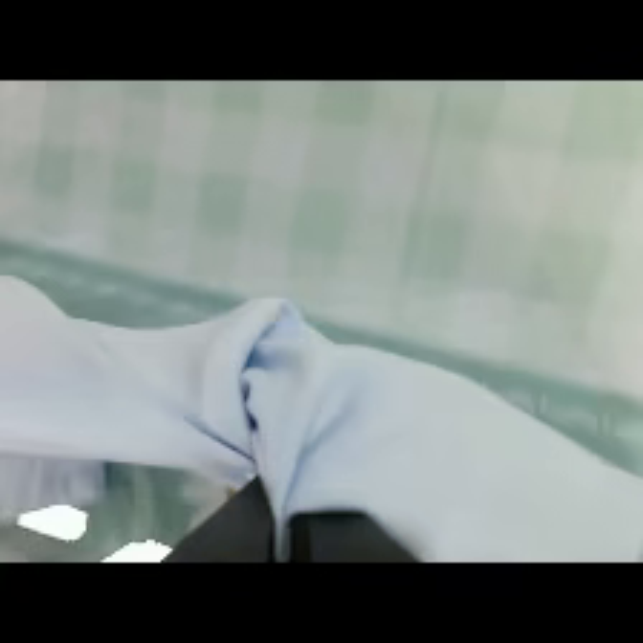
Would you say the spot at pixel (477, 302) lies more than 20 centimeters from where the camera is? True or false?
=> true
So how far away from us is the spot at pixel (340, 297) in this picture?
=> 45 centimeters
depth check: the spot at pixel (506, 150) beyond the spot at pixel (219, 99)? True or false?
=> false
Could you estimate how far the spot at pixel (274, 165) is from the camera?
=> 46 centimeters
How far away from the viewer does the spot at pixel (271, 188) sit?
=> 46 centimeters
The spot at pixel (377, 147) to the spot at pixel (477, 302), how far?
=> 12 centimeters
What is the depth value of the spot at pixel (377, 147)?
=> 43 centimeters
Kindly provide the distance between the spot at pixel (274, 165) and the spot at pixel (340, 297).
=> 10 centimeters
